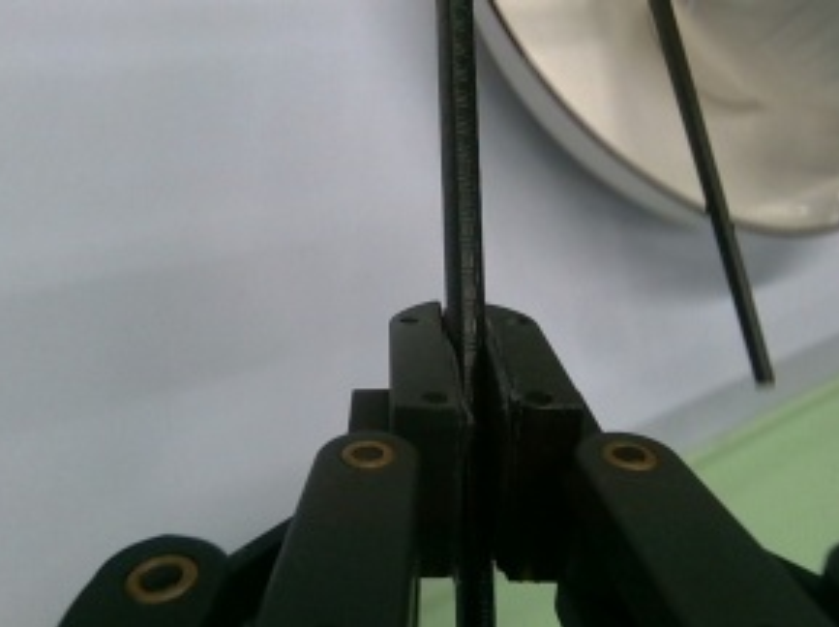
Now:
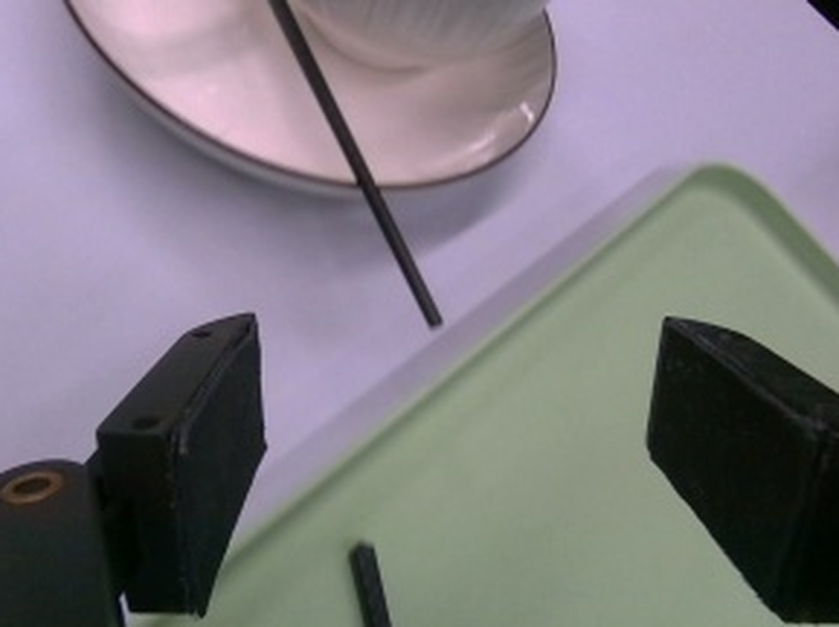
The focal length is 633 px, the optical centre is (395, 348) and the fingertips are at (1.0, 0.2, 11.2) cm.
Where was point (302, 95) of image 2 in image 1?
[636, 101]
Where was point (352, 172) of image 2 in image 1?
[703, 194]
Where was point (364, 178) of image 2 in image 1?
[717, 203]
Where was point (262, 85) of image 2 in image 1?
[599, 83]
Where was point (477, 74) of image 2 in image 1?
[802, 130]
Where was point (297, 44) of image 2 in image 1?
[668, 46]
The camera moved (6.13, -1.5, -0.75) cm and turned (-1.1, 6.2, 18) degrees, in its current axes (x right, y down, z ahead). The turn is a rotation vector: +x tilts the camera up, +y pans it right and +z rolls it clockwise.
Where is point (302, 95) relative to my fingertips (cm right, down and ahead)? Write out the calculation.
Match in image 1: (636, 101)
Lens distortion: small
With the camera's turn undone = (636, 101) rotated by (1.1, -6.2, -18) degrees = (476, 43)
Parallax in x = 476 - 302 = 174 px
Pixels from centre = 476 - 395 = 81 px
Depth = (focal length · move right - pixels from centre · move ahead) / parallax = (633 · 6.13 - 81 · (-0.75)) / 174 = (3880.29 - (-60.75)) / 174 = 3941.04 / 174 = 22.6 cm
Right of the camera = (x - centre x) · depth / focal length = (302 - 395) · 22.6 / 633 = -3.3 cm
Down from the camera = (y - centre y) · depth / focal length = (95 - 348) · 22.6 / 633 = -9.0 cm
From the fingertips = (right, down, depth) - fingertips = (-3.3, -9.0, 22.6) - (1.0, 0.2, 11.2) = (-4.3, -9.2, 11.4) cm
Would closing now pinch that exact spot? no
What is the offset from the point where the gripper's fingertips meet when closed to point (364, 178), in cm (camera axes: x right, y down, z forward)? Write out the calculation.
Match in image 1: (717, 203)
Lens distortion: small
With the camera's turn undone = (717, 203) rotated by (1.1, -6.2, -18) degrees = (579, 118)
Parallax in x = 579 - 364 = 215 px
Pixels from centre = 579 - 395 = 184 px
Depth = (focal length · move right - pixels from centre · move ahead) / parallax = (633 · 6.13 - 184 · (-0.75)) / 215 = (3880.29 - (-138)) / 215 = 4018.29 / 215 = 18.7 cm
Right of the camera = (x - centre x) · depth / focal length = (364 - 395) · 18.7 / 633 = -0.9 cm
Down from the camera = (y - centre y) · depth / focal length = (178 - 348) · 18.7 / 633 = -5.0 cm
From the fingertips = (right, down, depth) - fingertips = (-0.9, -5.0, 18.7) - (1.0, 0.2, 11.2) = (-1.9, -5.2, 7.5) cm
Would closing now pinch that exact spot? no
